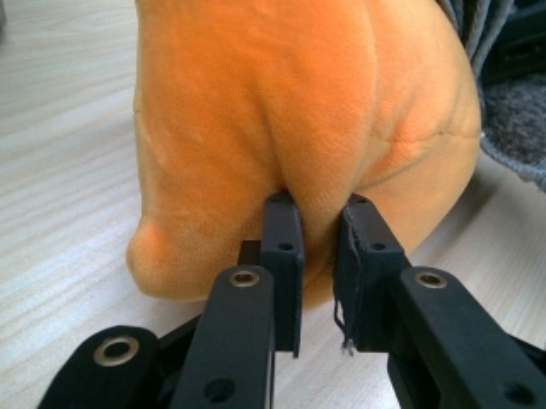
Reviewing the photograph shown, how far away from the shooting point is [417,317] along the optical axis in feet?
0.203

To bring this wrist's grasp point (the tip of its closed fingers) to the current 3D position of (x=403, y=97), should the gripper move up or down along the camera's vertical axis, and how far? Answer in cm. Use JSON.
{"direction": "up", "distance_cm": 3.8}

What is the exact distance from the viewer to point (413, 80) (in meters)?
0.109

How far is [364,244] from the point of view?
77mm

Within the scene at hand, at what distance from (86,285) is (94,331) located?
18mm

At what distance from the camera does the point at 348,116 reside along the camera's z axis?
0.084 meters

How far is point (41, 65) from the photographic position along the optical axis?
20.4 cm

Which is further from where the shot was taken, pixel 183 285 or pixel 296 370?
pixel 296 370

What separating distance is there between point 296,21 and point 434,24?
5.5 centimetres

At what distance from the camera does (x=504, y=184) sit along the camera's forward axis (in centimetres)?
25.1

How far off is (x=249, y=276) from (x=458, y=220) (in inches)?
7.19

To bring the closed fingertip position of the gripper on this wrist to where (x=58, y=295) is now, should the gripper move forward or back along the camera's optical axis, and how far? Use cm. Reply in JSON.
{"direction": "forward", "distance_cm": 2.3}

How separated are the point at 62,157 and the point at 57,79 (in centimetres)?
5.8

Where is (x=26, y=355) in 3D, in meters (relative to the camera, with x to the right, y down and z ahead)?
(-0.080, 0.049, 0.121)

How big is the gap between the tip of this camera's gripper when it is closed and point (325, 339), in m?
0.062

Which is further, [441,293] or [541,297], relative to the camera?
[541,297]

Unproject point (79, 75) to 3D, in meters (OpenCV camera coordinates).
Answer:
(-0.108, -0.072, 0.207)

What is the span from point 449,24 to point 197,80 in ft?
0.293

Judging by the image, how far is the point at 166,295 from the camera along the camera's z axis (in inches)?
4.00

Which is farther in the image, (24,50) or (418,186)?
(24,50)

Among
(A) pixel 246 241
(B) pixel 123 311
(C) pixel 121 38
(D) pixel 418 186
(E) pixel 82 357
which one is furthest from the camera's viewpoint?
(C) pixel 121 38

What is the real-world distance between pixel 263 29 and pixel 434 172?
69 millimetres

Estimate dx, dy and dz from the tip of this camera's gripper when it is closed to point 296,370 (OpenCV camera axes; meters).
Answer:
(-0.005, 0.057, 0.027)

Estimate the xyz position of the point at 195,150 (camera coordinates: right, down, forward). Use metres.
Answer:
(-0.019, -0.013, 0.092)

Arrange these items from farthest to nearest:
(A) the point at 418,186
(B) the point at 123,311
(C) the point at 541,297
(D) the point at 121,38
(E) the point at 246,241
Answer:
(D) the point at 121,38, (C) the point at 541,297, (B) the point at 123,311, (A) the point at 418,186, (E) the point at 246,241

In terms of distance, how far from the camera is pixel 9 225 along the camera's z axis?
146 mm

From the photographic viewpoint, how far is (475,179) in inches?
9.67
